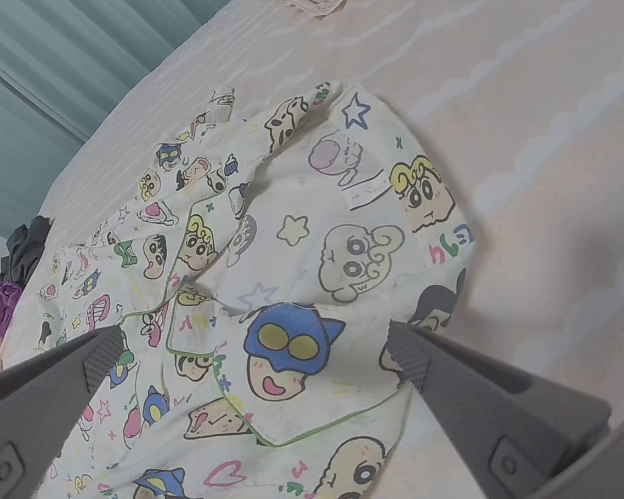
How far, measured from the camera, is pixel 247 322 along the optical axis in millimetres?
139

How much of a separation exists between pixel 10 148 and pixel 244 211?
217.7 centimetres

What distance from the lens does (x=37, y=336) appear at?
364mm

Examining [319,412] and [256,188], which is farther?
[256,188]

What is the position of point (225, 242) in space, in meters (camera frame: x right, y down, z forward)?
(-0.067, -0.004, 0.218)

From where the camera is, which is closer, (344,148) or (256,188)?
(344,148)

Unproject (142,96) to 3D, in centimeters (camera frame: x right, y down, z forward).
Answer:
(-57.4, -51.6, 76.2)

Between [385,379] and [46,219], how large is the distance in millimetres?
1024

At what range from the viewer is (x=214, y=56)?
49.8cm

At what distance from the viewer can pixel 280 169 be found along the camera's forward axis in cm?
19.8

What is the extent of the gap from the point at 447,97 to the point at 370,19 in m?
0.175

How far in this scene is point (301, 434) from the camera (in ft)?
0.421

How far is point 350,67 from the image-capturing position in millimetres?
238

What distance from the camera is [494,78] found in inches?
6.34

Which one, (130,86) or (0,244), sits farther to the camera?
(0,244)

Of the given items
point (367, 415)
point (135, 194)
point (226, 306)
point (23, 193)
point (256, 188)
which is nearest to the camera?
point (367, 415)

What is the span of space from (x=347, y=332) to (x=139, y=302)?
219mm

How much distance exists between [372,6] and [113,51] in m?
1.501

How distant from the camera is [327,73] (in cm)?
25.0

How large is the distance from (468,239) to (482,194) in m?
0.051

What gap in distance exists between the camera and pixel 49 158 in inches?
50.69

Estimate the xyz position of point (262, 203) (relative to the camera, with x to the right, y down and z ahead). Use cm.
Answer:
(-3.7, -3.4, 20.9)

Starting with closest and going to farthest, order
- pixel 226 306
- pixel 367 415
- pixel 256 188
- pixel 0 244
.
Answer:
pixel 367 415
pixel 226 306
pixel 256 188
pixel 0 244
